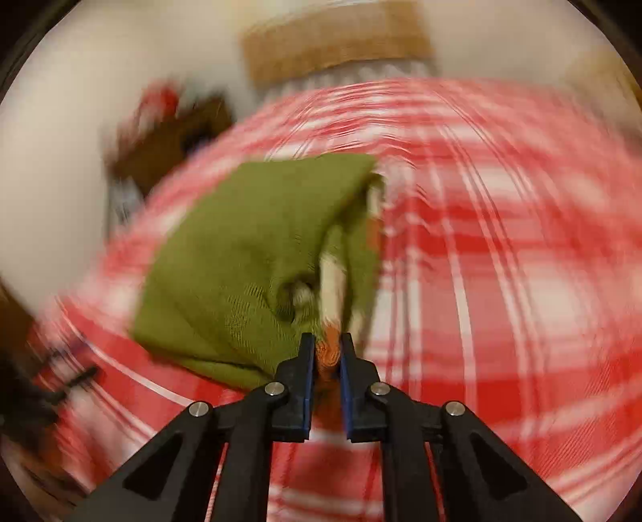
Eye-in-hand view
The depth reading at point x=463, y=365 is 12 centimetres.
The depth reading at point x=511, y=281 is 14 centimetres.
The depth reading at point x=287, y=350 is 14 centimetres.
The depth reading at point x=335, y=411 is 13 centimetres.
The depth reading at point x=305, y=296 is 15 centimetres.
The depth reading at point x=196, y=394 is 15 centimetres.
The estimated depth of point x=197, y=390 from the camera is 15 centimetres.
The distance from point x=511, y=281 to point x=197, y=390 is 25 centimetres.
